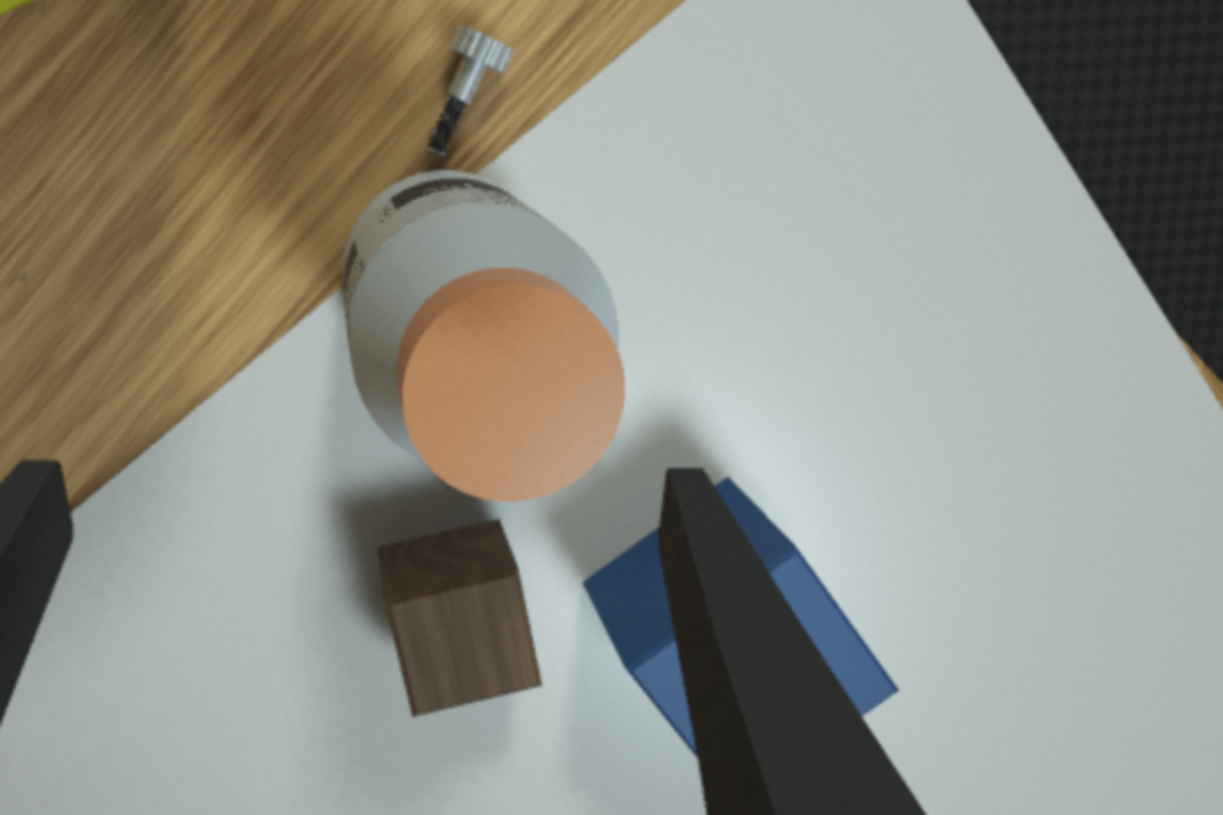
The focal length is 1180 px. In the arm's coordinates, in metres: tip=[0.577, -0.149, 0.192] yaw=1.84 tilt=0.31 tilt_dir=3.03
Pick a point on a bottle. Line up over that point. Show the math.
Bottle: at (482, 337)
Spot straight below the gripper: (341, 283)
Gap right in the picture ≈ 0.016 m
Gap up in the picture ≈ 0.010 m, after correcting for the viewing angle (in raw pixels, the point is below the landing spot)
Picture right, in the arm's axes = (cos(yaw), sin(yaw)) = (cos(1.84), sin(1.84)) = (-0.266, 0.964)
Picture up, in the arm's axes = (-sin(yaw), cos(yaw)) = (-0.964, -0.266)
Move = gap right × picture right + gap up × picture up = 0.016 × (-0.266, 0.964) + 0.010 × (-0.964, -0.266) = (-0.014, 0.013) m
New position = tip + move = (0.577, -0.149) + (-0.014, 0.013) = (0.563, -0.136) m
Distance to move = √((-0.014)² + 0.013²) = 0.019 m
Lined up before the move (within 0.02 m)? 0.019 < 0.02, so yes
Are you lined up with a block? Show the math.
Block: at (459, 618)
Spot straight below the gripper: (341, 283)
Gap right in the picture ≈ 0.021 m
Gap up in the picture ≈ -0.062 m
Picture right, in the arm's axes = (cos(yaw), sin(yaw)) = (cos(1.84), sin(1.84)) = (-0.266, 0.964)
Picture up, in the arm's axes = (-sin(yaw), cos(yaw)) = (-0.964, -0.266)
Move = gap right × picture right + gap up × picture up = 0.021 × (-0.266, 0.964) + (-0.062) × (-0.964, -0.266) = (0.054, 0.037) m
New position = tip + move = (0.577, -0.149) + (0.054, 0.037) = (0.631, -0.112) m
Distance to move = √(0.054² + 0.037²) = 0.065 m
Lined up (within 0.02 m)? 0.065 ≥ 0.02, so no
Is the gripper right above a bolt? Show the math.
Bolt: at (466, 80)
Spot straight below the gripper: (341, 283)
Gap right in the picture ≈ 0.024 m
Gap up in the picture ≈ 0.041 m
Picture right, in the arm's axes = (cos(yaw), sin(yaw)) = (cos(1.84), sin(1.84)) = (-0.266, 0.964)
Picture up, in the arm's axes = (-sin(yaw), cos(yaw)) = (-0.964, -0.266)
Move = gap right × picture right + gap up × picture up = 0.024 × (-0.266, 0.964) + 0.041 × (-0.964, -0.266) = (-0.046, 0.012) m
New position = tip + move = (0.577, -0.149) + (-0.046, 0.012) = (0.531, -0.137) m
Distance to move = √((-0.046)² + 0.012²) = 0.048 m
Lined up (within 0.02 m)? 0.048 ≥ 0.02, so no
